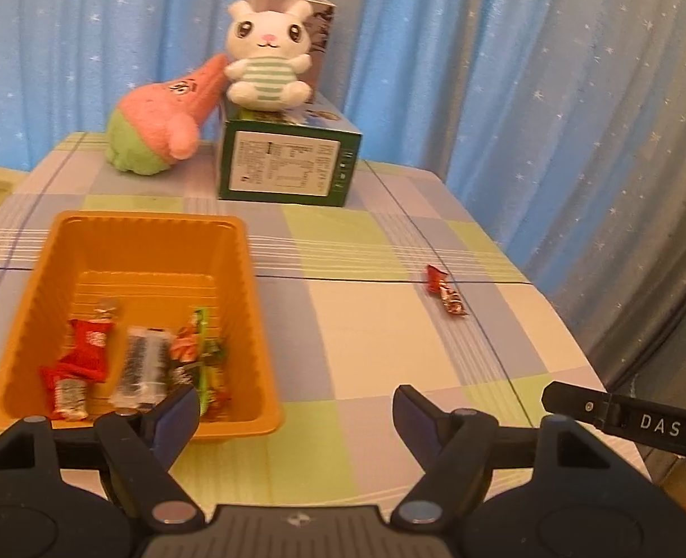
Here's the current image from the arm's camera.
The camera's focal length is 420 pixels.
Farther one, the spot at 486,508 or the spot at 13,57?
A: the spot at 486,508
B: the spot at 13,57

B

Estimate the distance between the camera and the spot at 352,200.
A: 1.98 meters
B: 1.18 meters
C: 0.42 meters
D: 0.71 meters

D

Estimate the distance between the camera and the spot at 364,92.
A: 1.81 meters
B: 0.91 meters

B

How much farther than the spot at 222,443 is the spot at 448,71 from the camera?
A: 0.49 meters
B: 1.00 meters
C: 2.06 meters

A

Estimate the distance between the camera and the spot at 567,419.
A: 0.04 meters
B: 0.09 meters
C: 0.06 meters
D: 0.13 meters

B

